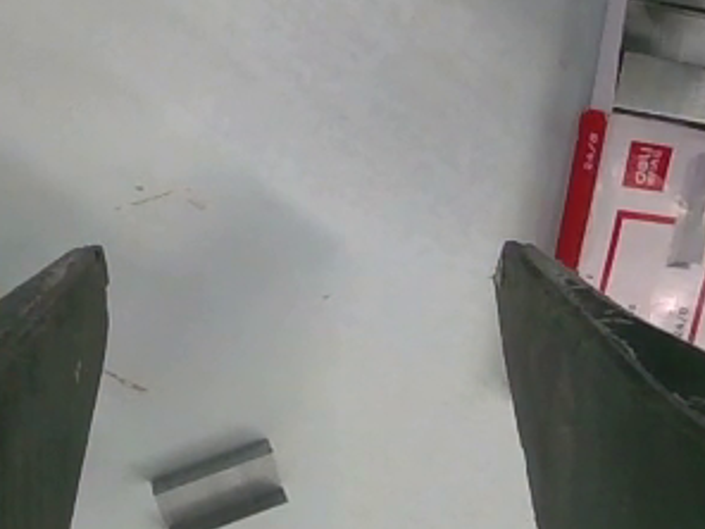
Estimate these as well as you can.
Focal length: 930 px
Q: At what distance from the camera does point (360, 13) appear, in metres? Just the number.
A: 0.188
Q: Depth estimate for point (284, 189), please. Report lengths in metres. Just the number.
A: 0.194
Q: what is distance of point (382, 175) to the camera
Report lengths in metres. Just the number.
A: 0.199
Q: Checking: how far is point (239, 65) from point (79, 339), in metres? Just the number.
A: 0.077
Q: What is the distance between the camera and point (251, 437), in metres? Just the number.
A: 0.208
